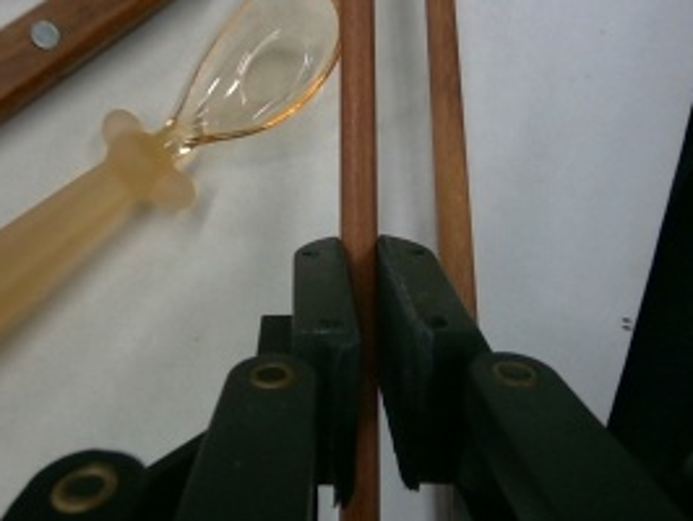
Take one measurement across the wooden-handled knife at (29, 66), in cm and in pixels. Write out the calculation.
Actual size: about 1.5 cm
Edges: (5, 28), (44, 89)
Apparent size = sqrt((44 - 5)^2 + (89 - 28)^2) = 72 px
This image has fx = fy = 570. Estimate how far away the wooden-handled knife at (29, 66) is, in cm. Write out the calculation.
Depth = focal length * actual size / apparent size = 570 * 1.5 / 72 = 11.9 cm
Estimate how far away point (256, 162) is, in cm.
13.5
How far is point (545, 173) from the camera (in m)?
0.138
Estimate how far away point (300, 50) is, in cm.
14.0
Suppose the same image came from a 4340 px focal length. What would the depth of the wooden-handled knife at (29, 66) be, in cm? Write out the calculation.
Depth = focal length * actual size / apparent size = 4340 * 1.5 / 72 = 90.4 cm
